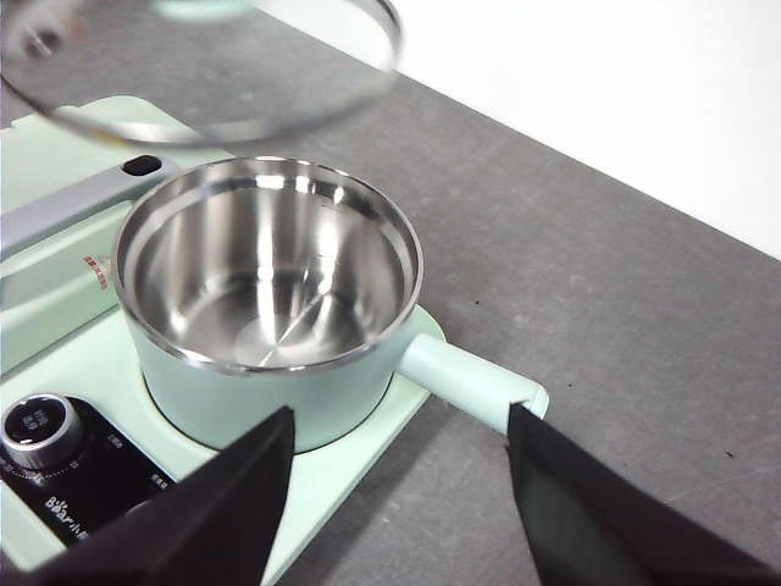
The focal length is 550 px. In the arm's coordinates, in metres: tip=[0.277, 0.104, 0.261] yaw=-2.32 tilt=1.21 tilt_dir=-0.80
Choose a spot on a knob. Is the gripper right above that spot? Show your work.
Knob: pixel (42, 432)
Going straight down, the gripper lands: below the picture
Gap right in the picture ≈ -0.155 m
Gap up in the picture ≈ 0.080 m
Picture right, in the arm's axes = (cos(yaw), sin(yaw)) = (cos(-2.32), sin(-2.32)) = (-0.681, -0.732)
Picture up, in the arm's axes = (-sin(yaw), cos(yaw)) = (0.732, -0.681)
Move = gap right × picture right + gap up × picture up = -0.155 × (-0.681, -0.732) + 0.080 × (0.732, -0.681) = (0.164, 0.059) m
New position = tip + move = (0.277, 0.104) + (0.164, 0.059) = (0.441, 0.163) m
Distance to move = √(0.164² + 0.059²) = 0.174 m
Lined up (within 0.02 m)? 0.174 ≥ 0.02, so no
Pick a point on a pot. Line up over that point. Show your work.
Pot: pixel (266, 274)
Going straight down, the gripper lands: below the picture
Gap right in the picture ≈ -0.070 m
Gap up in the picture ≈ 0.203 m
Picture right, in the arm's axes = (cos(yaw), sin(yaw)) = (cos(-2.32), sin(-2.32)) = (-0.681, -0.732)
Picture up, in the arm's axes = (-sin(yaw), cos(yaw)) = (0.732, -0.681)
Move = gap right × picture right + gap up × picture up = -0.070 × (-0.681, -0.732) + 0.203 × (0.732, -0.681) = (0.196, -0.087) m
New position = tip + move = (0.277, 0.104) + (0.196, -0.087) = (0.473, 0.017) m
Distance to move = √(0.196² + (-0.087)²) = 0.214 m
Lined up before moving (within 0.02 m)? 0.214 ≥ 0.02, so no
